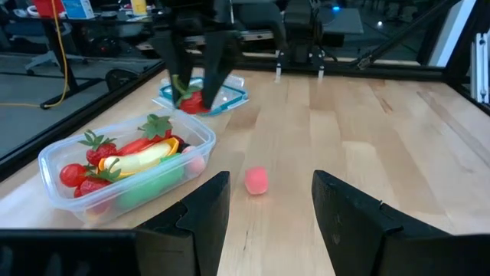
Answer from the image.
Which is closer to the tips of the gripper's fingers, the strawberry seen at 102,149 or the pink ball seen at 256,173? The pink ball
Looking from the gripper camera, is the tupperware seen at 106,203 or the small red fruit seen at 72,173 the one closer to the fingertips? The tupperware
